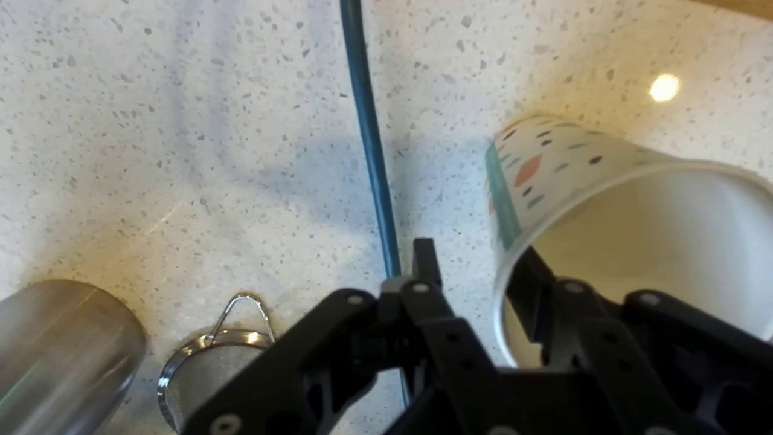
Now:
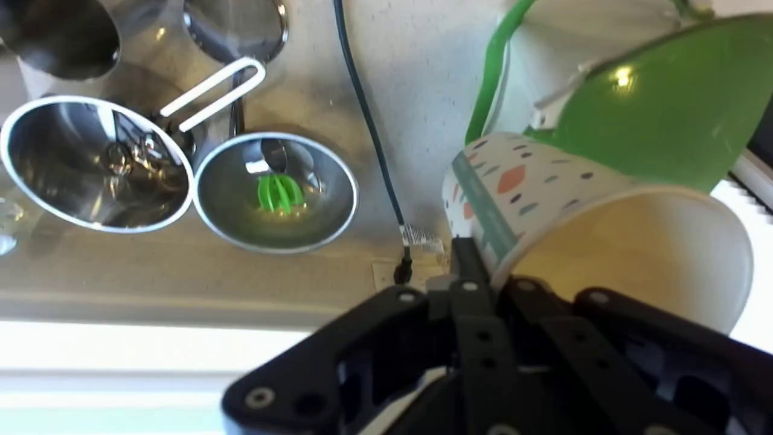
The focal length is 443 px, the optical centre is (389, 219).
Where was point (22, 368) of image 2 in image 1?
out of view
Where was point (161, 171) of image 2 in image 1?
out of view
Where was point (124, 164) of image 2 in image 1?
out of view
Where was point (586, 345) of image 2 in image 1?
on the gripper
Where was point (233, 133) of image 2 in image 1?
out of view
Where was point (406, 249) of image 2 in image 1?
out of view
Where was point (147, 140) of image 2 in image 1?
out of view
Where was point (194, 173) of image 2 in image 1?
out of view
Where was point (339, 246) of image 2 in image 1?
out of view
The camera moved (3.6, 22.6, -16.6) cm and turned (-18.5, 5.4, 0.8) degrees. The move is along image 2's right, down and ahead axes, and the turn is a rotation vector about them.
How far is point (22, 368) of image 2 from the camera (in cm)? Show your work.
Same point in image 1: out of view, so can't triangulate
Depth by eye ≈ 56.7 cm
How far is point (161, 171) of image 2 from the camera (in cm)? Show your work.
Same point in image 1: out of view, so can't triangulate
Depth by eye ≈ 55.3 cm
